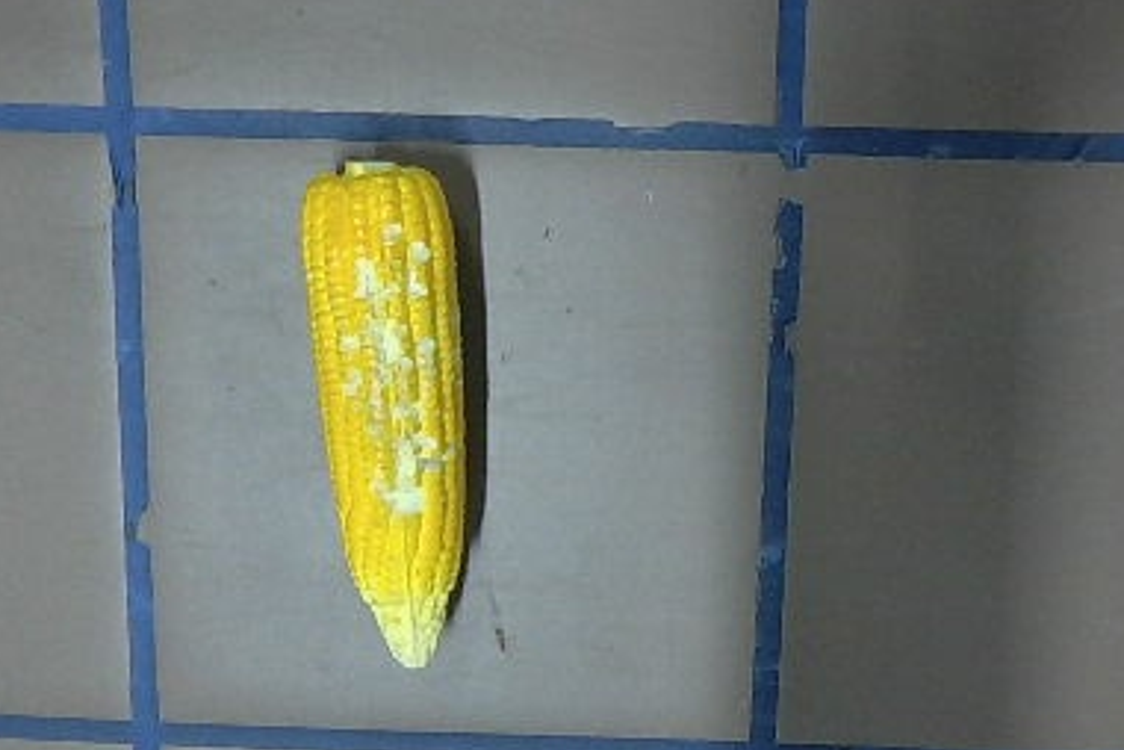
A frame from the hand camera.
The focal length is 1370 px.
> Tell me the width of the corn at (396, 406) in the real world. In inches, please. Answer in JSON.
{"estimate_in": 1.9}
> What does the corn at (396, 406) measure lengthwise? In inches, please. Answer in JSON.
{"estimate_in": 7.2}
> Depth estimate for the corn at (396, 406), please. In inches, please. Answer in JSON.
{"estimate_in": 17.9}
